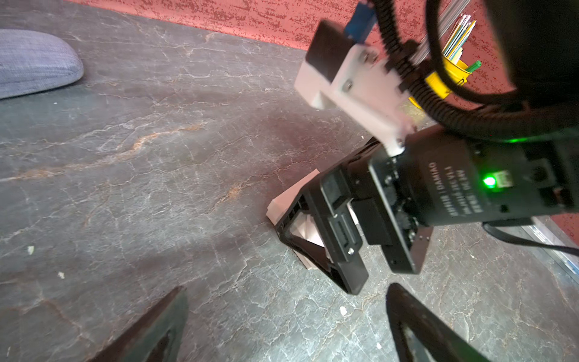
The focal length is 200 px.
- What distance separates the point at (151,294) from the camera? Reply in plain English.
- Close to 0.158 m.
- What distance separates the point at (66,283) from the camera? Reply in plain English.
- Close to 0.145 m.
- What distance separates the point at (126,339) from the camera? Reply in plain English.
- Close to 0.066 m.
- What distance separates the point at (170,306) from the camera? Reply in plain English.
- Close to 0.081 m.
